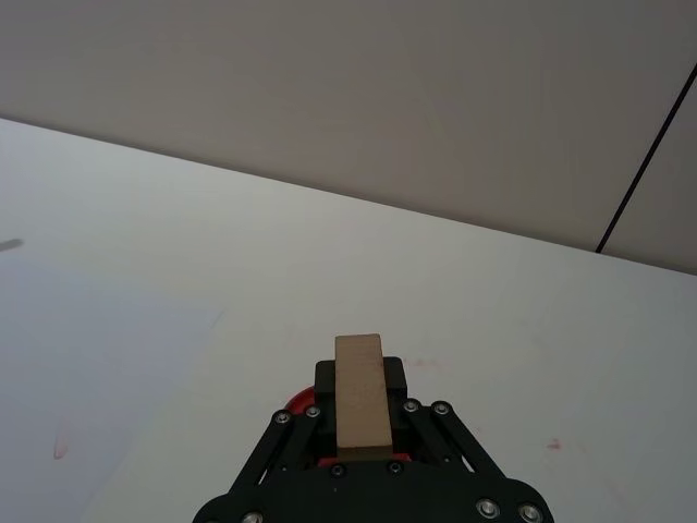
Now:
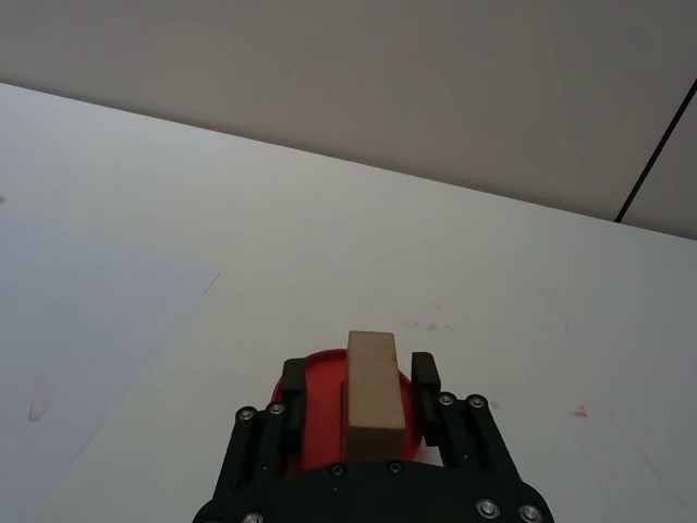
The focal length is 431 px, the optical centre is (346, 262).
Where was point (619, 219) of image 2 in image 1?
[599, 249]
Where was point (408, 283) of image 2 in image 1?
[399, 319]
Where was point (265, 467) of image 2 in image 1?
on the gripper
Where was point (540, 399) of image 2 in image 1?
[518, 432]
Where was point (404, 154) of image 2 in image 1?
[397, 188]
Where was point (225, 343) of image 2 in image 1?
[229, 381]
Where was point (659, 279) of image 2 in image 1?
[636, 311]
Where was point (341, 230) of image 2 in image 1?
[336, 266]
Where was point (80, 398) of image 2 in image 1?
[98, 436]
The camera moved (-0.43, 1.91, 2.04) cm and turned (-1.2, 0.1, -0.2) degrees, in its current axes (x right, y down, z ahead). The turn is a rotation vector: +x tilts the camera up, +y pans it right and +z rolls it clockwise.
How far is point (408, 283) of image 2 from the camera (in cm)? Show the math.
Same point in image 1: (399, 319)
Lens distortion: small
With the camera's turn undone = (399, 319) rotated by (1.2, -0.1, 0.2) degrees = (398, 310)
Shift in y = 310 − 283 = 27 px
Pixels from centre = 310 − 262 = 48 px
Depth = (focal length × move down − pixels from centre × move ahead) / shift = (431 × 1.91 − 48 × 2.04) / 27 = (823.21 − 97.92) / 27 = 725.29 / 27 = 26.9 cm
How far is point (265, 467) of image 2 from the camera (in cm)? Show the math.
Same point in image 1: it moves with the camera, so can't triangulate
Depth ≈ 12.2 cm
